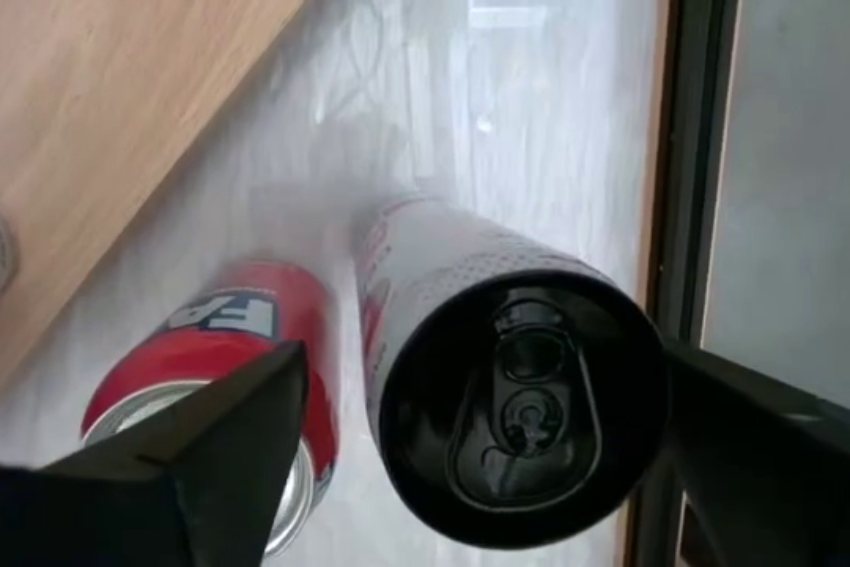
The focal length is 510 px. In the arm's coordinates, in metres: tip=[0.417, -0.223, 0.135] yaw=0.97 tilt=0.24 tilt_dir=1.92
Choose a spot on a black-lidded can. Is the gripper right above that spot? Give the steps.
Black-lidded can: at (517, 380)
Where the gripper would land: (472, 369)
Offset right in the picture ≈ 0.004 m
Offset up in the picture ≈ 0.004 m
Picture right, in the arm's axes = (cos(yaw), sin(yaw)) = (cos(0.97), sin(0.97)) = (0.565, 0.825)
Picture up, in the arm's axes = (-sin(yaw), cos(yaw)) = (-0.825, 0.565)
Move = offset right × picture right + offset up × picture up = 0.004 × (0.565, 0.825) + 0.004 × (-0.825, 0.565) = (-0.001, 0.006) m
New position = tip + move = (0.417, -0.223) + (-0.001, 0.006) = (0.416, -0.217) m
Length of the move = √((-0.001)² + 0.006²) = 0.006 m
Lined up (within 0.02 m)? 0.006 < 0.02, so yes
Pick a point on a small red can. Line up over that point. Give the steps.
Small red can: at (265, 304)
Where the gripper would land: (472, 369)
Offset right in the picture ≈ -0.053 m
Offset up in the picture ≈ 0.003 m
Picture right, in the arm's axes = (cos(yaw), sin(yaw)) = (cos(0.97), sin(0.97)) = (0.565, 0.825)
Picture up, in the arm's axes = (-sin(yaw), cos(yaw)) = (-0.825, 0.565)
Move = offset right × picture right + offset up × picture up = -0.053 × (0.565, 0.825) + 0.003 × (-0.825, 0.565) = (-0.032, -0.042) m
New position = tip + move = (0.417, -0.223) + (-0.032, -0.042) = (0.385, -0.265) m
Length of the move = √((-0.032)² + (-0.042)²) = 0.053 m
Lined up to begin with (within 0.02 m)? 0.053 ≥ 0.02, so no
